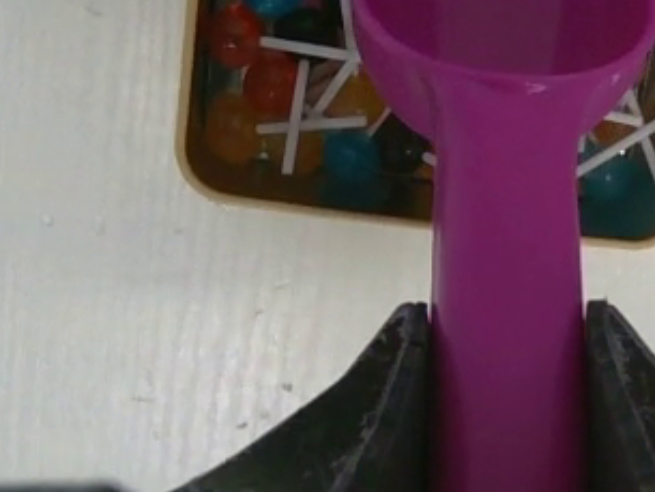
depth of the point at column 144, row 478 Somewhere near 10.9 inches.
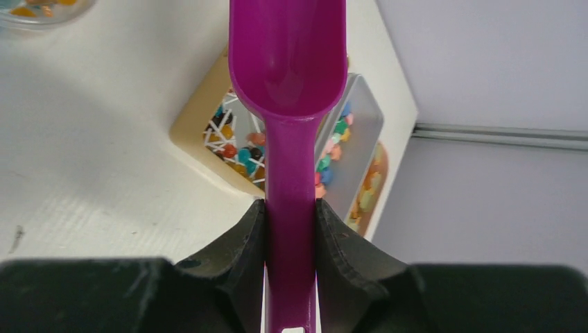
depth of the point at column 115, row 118 Somewhere near 8.7 inches.
